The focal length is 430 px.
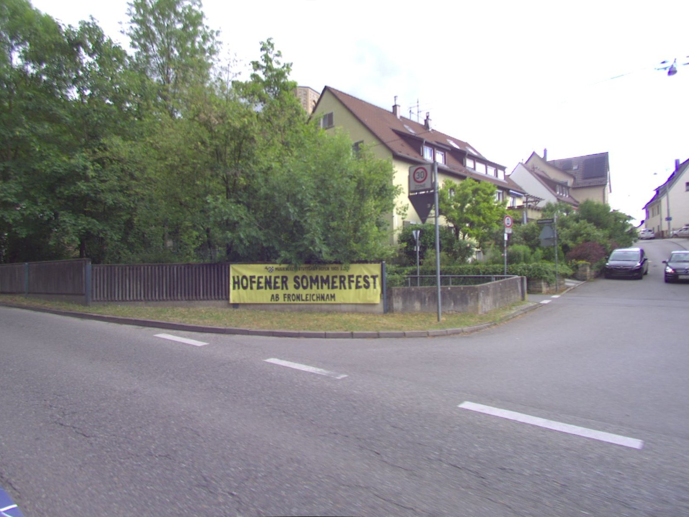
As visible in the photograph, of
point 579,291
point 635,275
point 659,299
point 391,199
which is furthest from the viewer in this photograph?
point 635,275

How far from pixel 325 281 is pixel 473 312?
409 centimetres

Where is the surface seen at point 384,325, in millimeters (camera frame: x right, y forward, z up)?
(818, 9070, -1355)

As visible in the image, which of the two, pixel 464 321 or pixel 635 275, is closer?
pixel 464 321

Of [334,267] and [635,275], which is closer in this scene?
[334,267]

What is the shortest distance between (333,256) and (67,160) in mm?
10343

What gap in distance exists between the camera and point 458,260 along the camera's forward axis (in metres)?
24.7

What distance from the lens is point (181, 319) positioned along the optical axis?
901cm

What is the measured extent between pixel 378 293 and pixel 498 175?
33.3 m

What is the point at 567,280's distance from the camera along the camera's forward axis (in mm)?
22584

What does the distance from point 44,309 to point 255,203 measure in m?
6.37

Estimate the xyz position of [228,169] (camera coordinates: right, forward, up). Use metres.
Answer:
(-3.14, 11.39, 2.34)

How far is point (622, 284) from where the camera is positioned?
24.4 m

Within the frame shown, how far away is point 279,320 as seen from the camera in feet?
29.8

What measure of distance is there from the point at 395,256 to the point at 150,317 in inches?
249

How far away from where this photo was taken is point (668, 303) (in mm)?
16304

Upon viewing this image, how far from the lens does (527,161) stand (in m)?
59.4

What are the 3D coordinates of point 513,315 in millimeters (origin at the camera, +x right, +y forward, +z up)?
(4459, 11782, -1477)

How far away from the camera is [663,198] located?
64.3 m

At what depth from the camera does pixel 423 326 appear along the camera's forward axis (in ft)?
30.0

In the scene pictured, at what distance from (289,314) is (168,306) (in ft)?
11.4

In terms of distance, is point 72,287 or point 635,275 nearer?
point 72,287

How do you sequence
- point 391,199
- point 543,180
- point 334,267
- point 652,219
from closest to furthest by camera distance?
point 334,267 → point 391,199 → point 543,180 → point 652,219
